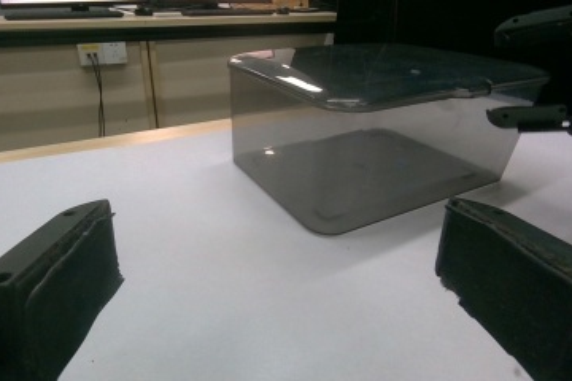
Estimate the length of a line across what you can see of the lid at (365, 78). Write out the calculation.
Physical size: about 22.9 cm
Endpoints: (261, 78), (547, 78)
Apparent size = 547 - 261 = 286 px
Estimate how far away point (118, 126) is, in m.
1.451
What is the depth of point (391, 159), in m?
0.239
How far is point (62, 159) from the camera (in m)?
0.365
